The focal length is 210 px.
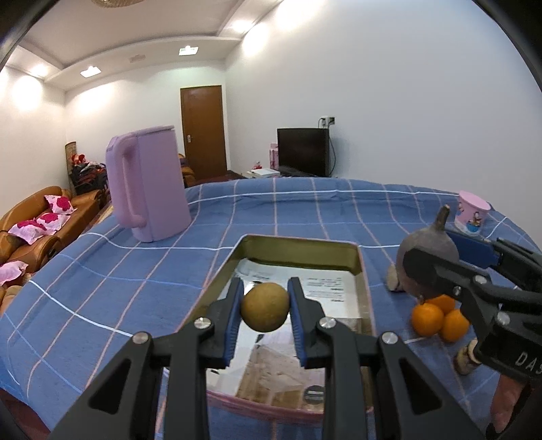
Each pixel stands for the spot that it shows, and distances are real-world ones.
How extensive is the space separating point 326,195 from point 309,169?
4.791ft

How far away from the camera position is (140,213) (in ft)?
1.076

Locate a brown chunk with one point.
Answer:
(393, 278)

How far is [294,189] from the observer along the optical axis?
1.469ft

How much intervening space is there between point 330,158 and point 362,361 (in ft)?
6.088

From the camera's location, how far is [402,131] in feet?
3.235

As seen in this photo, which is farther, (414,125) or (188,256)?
(414,125)

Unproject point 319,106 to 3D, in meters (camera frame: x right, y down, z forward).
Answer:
(0.494, -1.134, 1.589)

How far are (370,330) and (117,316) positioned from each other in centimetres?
26.7

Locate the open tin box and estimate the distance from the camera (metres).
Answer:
(301,244), 0.257 metres

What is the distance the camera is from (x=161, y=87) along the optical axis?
2.970m

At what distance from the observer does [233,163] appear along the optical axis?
413.2 cm

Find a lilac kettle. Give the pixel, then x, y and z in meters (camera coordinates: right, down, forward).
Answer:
[149, 191], at (-0.207, -0.071, 0.325)

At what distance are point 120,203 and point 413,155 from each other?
1415mm

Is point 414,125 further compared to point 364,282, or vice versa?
point 414,125

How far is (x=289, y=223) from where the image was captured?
1.302 ft

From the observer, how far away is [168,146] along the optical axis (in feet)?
1.095

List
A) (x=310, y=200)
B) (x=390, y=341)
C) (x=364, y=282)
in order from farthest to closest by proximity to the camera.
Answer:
(x=310, y=200), (x=364, y=282), (x=390, y=341)

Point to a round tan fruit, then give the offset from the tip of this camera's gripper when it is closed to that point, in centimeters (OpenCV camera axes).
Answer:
[265, 307], offset (0.0, 0.1, -3.6)

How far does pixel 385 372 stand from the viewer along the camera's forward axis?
0.162 ft

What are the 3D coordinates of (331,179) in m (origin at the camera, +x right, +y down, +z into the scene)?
(0.157, -0.124, 0.463)

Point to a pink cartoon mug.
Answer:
(472,217)
